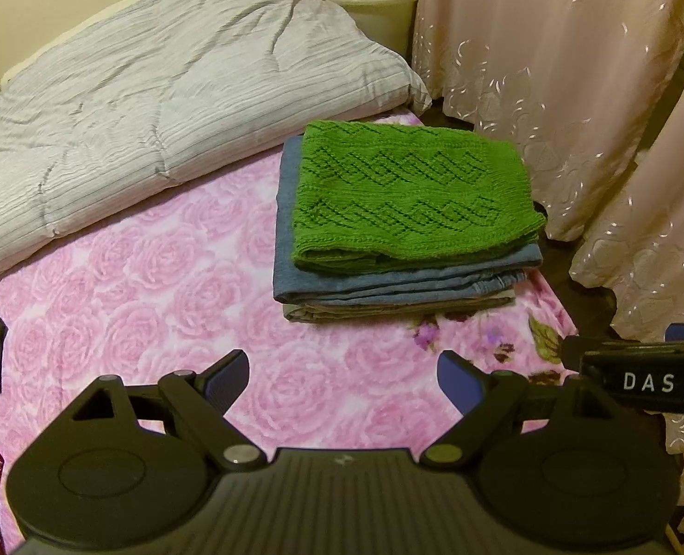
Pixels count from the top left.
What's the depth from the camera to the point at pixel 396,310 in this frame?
418 mm

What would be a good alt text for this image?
A gripper faces a stack of folded clothes on a bed beside a curtain.

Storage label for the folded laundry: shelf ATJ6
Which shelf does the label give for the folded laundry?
The label gives shelf ATJ6.

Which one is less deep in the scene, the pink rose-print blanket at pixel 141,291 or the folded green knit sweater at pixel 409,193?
the folded green knit sweater

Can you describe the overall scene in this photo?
A neat stack of folded clothes sits on a bed covered in pink floral fabric, with a pale striped pillow or duvet behind it. Shiny pinkish-beige curtains hang beside the bed, and the dark jaws of a gripper are visible in the foreground.

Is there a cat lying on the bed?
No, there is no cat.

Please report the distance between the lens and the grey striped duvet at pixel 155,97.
670 mm

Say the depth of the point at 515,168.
378 mm

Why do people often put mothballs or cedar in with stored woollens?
They help keep away moths, whose larvae eat holes in wool.

